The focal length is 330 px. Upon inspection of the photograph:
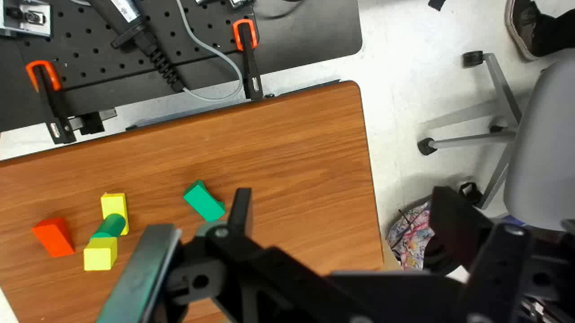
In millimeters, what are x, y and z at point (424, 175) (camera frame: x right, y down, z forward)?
(580, 54, 1397)

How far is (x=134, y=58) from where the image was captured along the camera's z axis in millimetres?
446

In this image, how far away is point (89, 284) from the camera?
0.504m

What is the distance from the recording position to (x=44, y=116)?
415mm

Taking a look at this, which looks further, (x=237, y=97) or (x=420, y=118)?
(x=420, y=118)

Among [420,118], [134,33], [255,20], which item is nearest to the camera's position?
[134,33]

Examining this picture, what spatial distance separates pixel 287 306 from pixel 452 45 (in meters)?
1.427

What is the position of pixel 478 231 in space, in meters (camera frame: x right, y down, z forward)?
(0.073, 0.026, 0.126)

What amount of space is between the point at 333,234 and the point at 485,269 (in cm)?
48.0

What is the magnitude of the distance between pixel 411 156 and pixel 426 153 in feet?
0.200

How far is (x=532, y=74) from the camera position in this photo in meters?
1.350

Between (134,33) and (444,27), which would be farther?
(444,27)

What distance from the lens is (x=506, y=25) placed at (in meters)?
1.277

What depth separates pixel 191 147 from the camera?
19.03 inches

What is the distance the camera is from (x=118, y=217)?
465 millimetres

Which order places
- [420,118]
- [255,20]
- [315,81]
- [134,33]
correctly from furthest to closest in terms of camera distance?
[420,118] > [315,81] > [255,20] > [134,33]

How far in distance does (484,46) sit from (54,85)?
55.80 inches

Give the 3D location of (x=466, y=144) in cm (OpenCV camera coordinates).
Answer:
(68.7, -7.1, 127.2)

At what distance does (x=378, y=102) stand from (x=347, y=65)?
19.3 cm

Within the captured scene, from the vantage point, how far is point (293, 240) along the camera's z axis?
54.9 cm

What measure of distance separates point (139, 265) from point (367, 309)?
0.064m

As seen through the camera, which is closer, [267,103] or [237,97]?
[267,103]

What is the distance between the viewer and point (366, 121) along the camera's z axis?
128.8cm
